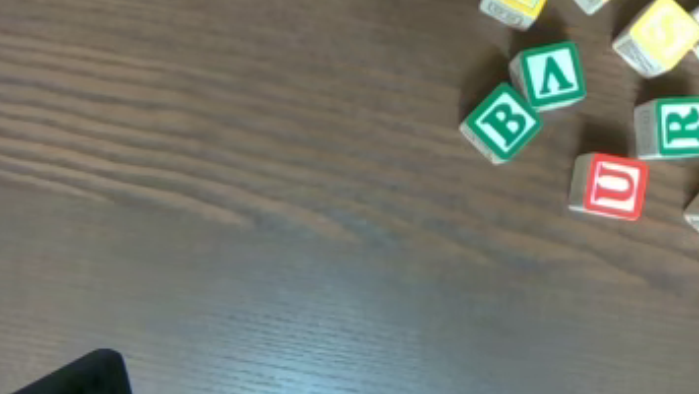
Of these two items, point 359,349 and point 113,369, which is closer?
point 113,369

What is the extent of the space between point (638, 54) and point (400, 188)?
14.8cm

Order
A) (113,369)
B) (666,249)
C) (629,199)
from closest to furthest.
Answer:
1. (113,369)
2. (629,199)
3. (666,249)

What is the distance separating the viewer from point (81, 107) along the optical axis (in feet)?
1.19

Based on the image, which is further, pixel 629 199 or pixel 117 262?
pixel 117 262

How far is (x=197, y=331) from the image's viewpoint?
0.36 meters

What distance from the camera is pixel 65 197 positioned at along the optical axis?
364 mm

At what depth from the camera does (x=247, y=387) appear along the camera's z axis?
1.172ft

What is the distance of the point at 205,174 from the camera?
359 millimetres

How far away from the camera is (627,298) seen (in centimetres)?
34.2

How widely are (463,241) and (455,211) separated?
0.055ft

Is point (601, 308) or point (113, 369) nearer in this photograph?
point (113, 369)

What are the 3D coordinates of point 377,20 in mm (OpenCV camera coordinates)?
(16, -98, 352)

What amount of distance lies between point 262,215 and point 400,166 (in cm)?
7.9

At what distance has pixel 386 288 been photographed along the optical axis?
35.2 cm

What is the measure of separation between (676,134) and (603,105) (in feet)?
0.15

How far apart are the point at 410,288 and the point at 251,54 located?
15.5cm

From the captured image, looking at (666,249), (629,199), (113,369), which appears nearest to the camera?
(113,369)

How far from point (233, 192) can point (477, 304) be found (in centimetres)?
14.6

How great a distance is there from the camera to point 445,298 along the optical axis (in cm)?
35.0

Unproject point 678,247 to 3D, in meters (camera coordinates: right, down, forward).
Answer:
(0.185, 0.029, 0.340)

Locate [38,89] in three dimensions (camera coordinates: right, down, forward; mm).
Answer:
(-166, -58, 365)

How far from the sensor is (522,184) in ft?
1.14
